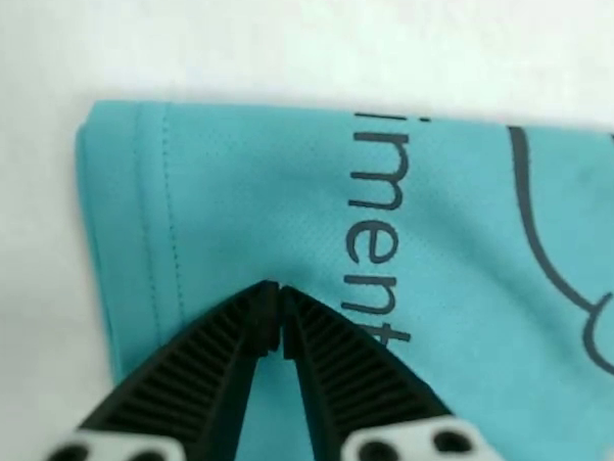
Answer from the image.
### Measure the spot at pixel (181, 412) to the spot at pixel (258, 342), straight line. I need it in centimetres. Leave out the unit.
3.0

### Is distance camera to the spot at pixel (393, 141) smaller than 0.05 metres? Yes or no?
no

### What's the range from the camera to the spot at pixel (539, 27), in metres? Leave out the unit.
0.120

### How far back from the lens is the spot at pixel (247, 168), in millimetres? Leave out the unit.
114

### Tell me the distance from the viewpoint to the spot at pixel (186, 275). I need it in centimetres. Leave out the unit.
11.9

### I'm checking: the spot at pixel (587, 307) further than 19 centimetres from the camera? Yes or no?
no

